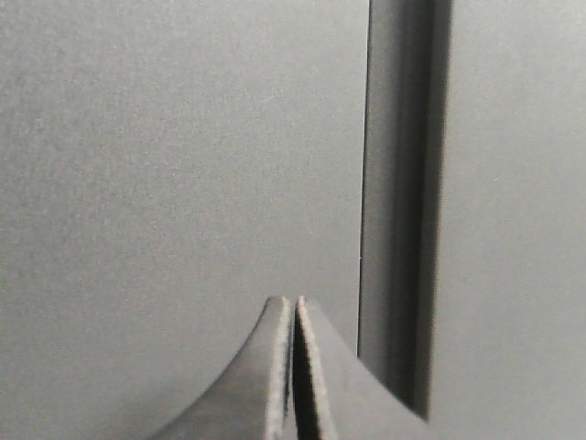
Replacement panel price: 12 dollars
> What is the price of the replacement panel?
The replacement panel costs 12 dollars.
> please estimate depth for the point at (109, 309)
(Unit: m)
0.194 meters
> The grey panel seen at (174, 156): more than 0.5 meters from the lens or not? Yes or no?
No
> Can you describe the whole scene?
A flat, finely textured grey surface fills most of the view, with a darker vertical groove running down the right side and more grey surface beyond it. At the bottom, the dark, tapered jaws of a gripper point up towards the surface.
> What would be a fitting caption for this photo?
A pointed gripper faces a plain grey surface with a dark vertical groove.
> Roughly how far is the point at (504, 299) from the grey panel seen at (174, 156) in the actual scene? (Unit: m)
0.233 meters
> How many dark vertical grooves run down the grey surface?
There is one dark vertical groove.
